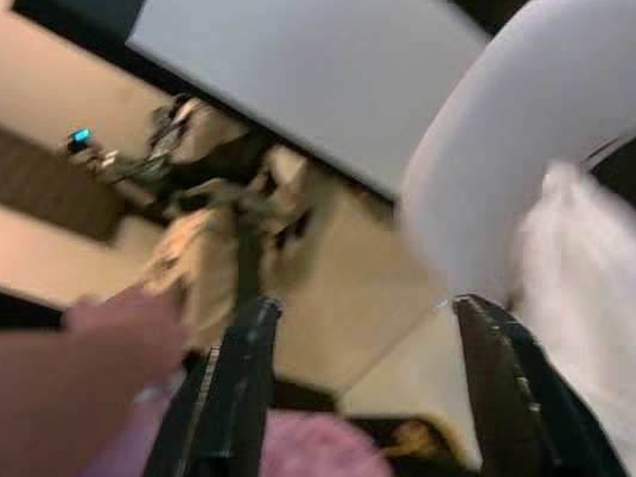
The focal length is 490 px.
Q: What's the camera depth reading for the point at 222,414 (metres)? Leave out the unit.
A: 0.073
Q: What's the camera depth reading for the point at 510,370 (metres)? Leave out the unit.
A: 0.080
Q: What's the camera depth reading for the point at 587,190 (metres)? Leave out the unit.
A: 0.310
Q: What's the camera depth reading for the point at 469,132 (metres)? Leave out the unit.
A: 0.379
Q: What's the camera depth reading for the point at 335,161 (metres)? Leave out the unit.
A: 0.911
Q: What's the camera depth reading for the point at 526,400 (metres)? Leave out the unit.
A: 0.075
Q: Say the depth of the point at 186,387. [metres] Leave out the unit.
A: 0.080
